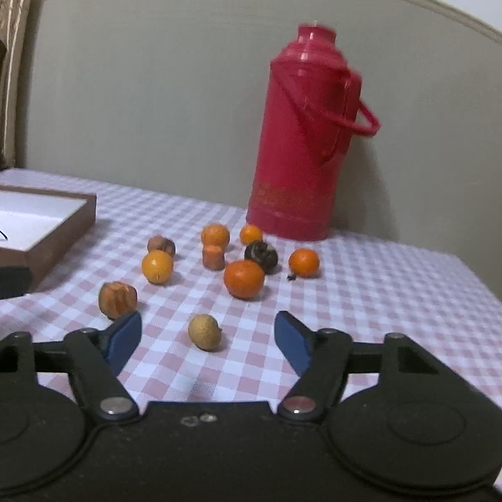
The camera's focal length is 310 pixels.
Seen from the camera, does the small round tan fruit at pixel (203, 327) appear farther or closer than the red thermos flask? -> Closer.
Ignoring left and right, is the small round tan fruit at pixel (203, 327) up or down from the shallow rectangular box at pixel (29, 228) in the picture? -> Down.
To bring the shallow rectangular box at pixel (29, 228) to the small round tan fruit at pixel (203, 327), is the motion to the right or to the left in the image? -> Right.
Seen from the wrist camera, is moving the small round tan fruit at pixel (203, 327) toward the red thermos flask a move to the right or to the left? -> Right.
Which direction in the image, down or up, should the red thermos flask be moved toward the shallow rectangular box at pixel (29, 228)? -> Down.
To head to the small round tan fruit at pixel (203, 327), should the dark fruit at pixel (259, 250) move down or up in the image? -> Down.
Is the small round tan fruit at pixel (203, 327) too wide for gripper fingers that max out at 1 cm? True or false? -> True.
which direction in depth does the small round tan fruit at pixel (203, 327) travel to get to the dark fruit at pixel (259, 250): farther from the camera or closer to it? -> Farther.
